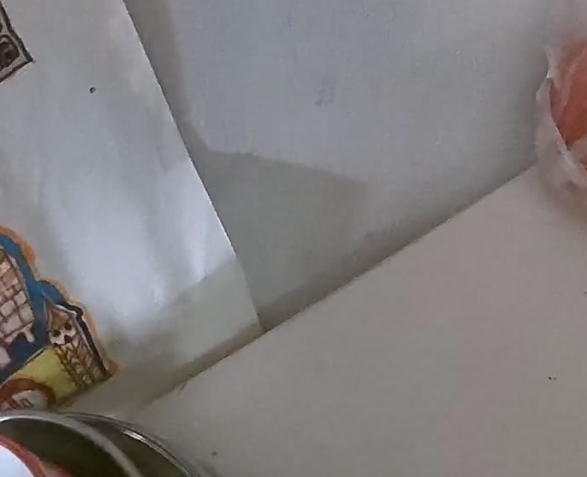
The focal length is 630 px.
Give an estimate of the distance between pixel column 219, row 267 and pixel column 341, row 146. [cm] A rough figure will do. Answer in a sentence. The Euclidean distance from pixel column 219, row 267 to pixel column 341, row 146 measures 7 centimetres.
Check whether the distance from the camera to pixel column 447, row 388 is below 10 centimetres. (Y/N) N
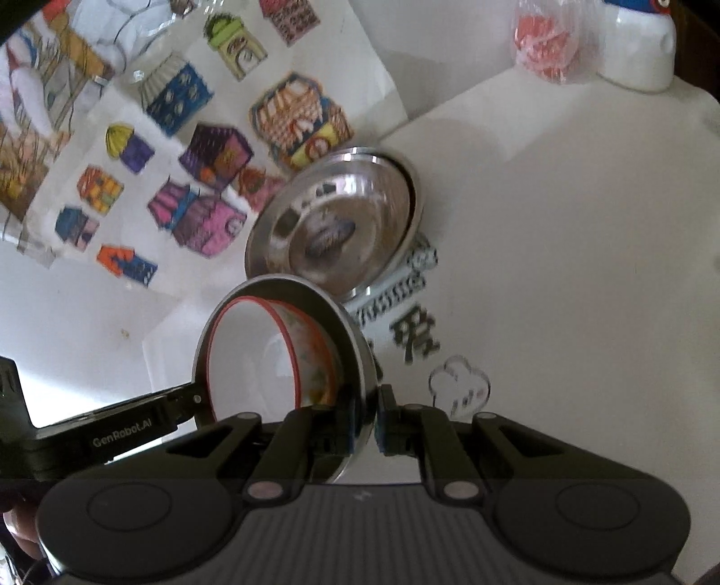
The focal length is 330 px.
Give an estimate of the distance between pixel column 94, row 317 and pixel column 123, row 267. [cm] A rough figure will do. Answer in a sentence. The Euclidean distance from pixel column 94, row 317 to pixel column 123, row 267 measures 10 centimetres.
Check whether the distance from the camera to pixel column 123, row 267 is below 20 centimetres. (Y/N) N
